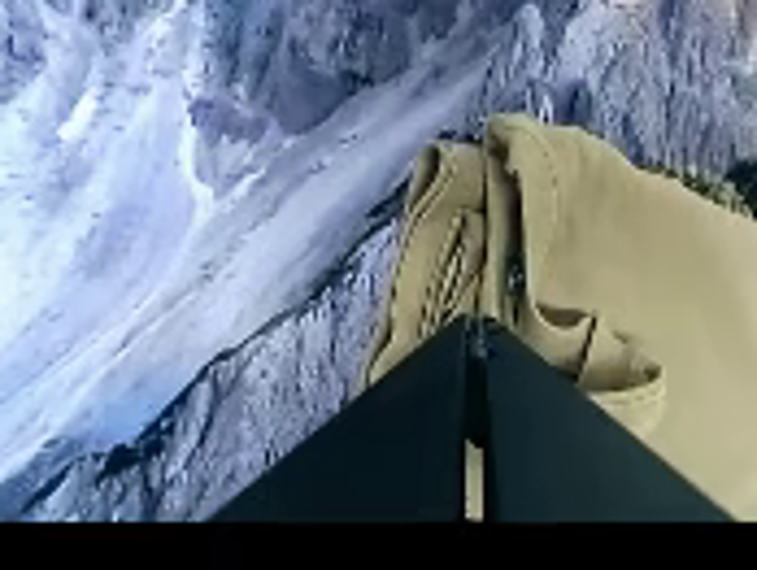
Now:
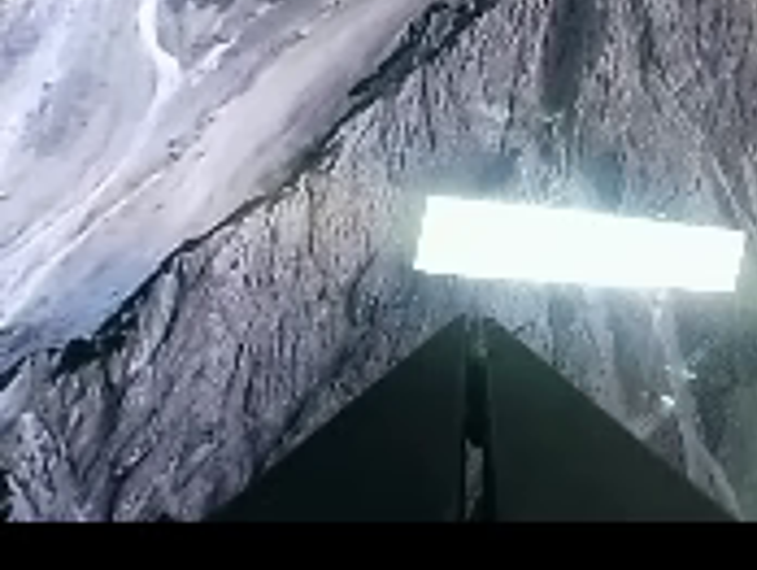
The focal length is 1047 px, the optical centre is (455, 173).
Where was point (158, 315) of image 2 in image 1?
[194, 422]
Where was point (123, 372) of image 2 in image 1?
[162, 476]
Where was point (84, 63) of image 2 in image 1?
[130, 194]
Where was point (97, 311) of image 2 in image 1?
[135, 423]
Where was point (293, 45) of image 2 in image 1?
[316, 174]
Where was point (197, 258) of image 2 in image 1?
[230, 368]
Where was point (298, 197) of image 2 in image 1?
[322, 310]
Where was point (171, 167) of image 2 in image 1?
[205, 287]
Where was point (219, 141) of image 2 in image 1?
[248, 263]
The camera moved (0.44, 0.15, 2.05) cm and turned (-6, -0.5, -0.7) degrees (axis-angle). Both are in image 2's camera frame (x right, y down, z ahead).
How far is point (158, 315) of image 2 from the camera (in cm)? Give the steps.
In image 1: (194, 422)
Lens distortion: small
Without the rotation = (194, 422) rotated by (6, 0.5, 0.7) degrees = (206, 305)
Shift in x = 206 - 158 = 48 px
Pixels from centre = 206 - 455 = -249 px
Depth = (focal length × move right - pixels from centre × move ahead) / shift = (1047 × 0.44 - (-249) × 2.05) / 48 = (460.68 - (-510.45)) / 48 = 971.13 / 48 = 20.2 cm
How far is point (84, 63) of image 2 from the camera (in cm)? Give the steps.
In image 1: (130, 194)
Lens distortion: small
Without the rotation = (130, 194) rotated by (6, 0.5, 0.7) degrees = (139, 80)
Shift in x = 139 - 84 = 55 px
Pixels from centre = 139 - 455 = -316 px
Depth = (focal length × move right - pixels from centre × move ahead) / shift = (1047 × 0.44 - (-316) × 2.05) / 55 = (460.68 - (-647.8)) / 55 = 1108.48 / 55 = 20.2 cm
